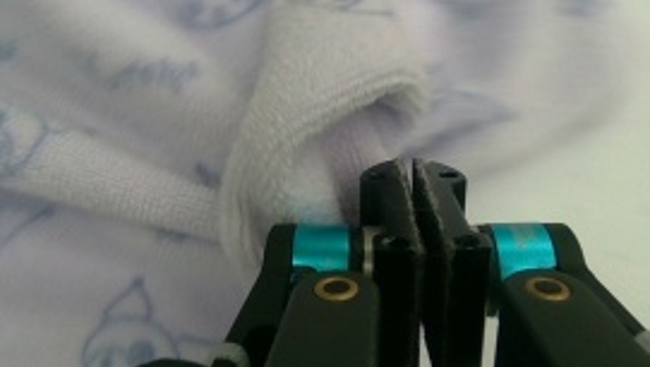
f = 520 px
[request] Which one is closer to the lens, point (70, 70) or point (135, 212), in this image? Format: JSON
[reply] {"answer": "point (135, 212)"}
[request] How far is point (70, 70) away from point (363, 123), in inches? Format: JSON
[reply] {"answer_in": 3.3}
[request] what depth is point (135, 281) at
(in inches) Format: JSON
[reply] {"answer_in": 4.6}
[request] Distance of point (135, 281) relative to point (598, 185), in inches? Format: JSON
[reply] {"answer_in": 5.2}
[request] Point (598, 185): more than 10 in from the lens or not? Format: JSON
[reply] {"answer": false}
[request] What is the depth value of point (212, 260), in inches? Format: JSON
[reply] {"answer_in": 4.8}
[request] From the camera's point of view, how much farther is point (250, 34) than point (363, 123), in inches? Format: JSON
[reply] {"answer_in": 0.8}
